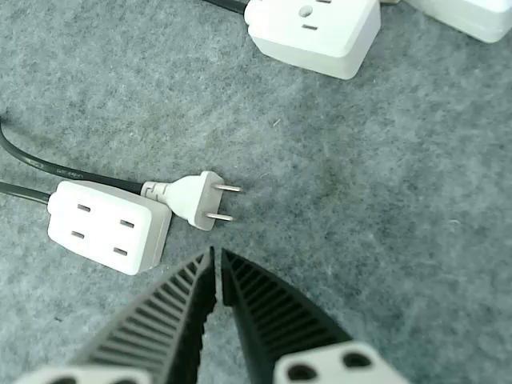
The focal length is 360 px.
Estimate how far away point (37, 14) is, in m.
0.222
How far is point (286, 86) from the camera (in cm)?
16.1
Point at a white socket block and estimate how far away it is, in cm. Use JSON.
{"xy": [109, 226], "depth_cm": 15.1}
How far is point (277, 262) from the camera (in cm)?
14.8
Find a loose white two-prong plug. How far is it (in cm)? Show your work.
Location: (193, 201)
Edges: (179, 216), (206, 171)
Apparent size = sqrt((206 - 179)^2 + (216 - 171)^2) = 52 px
Actual size: about 2.2 cm
Depth = focal length * actual size / apparent size = 360 * 2.2 / 52 = 15.2 cm
